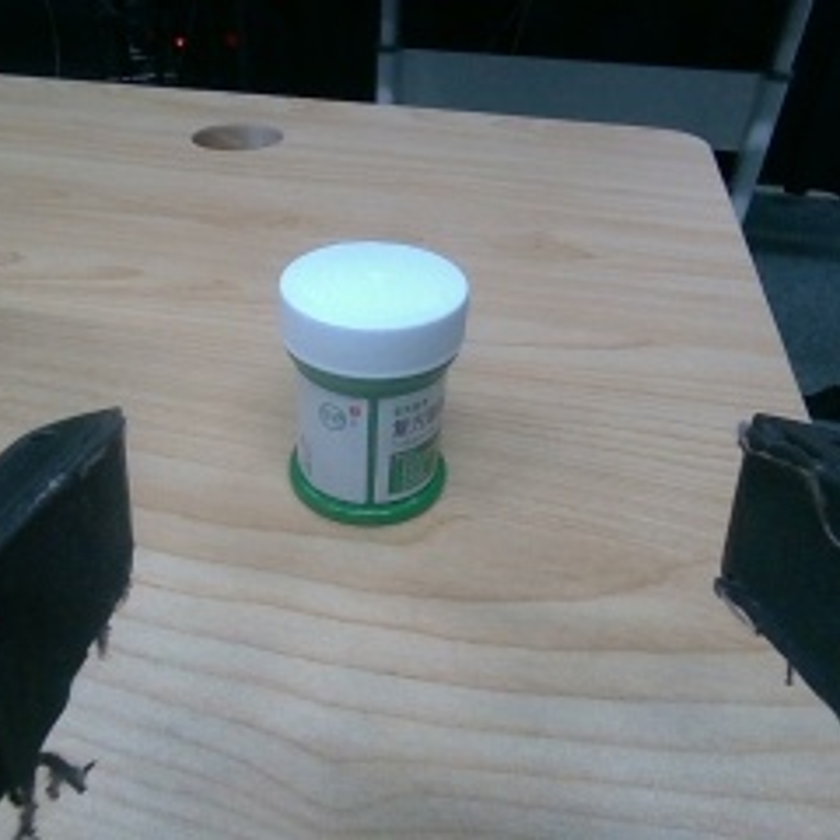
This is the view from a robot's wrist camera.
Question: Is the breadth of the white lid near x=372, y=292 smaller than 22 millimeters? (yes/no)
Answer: No

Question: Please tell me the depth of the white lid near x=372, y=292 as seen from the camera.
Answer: That's 15.8 centimeters.

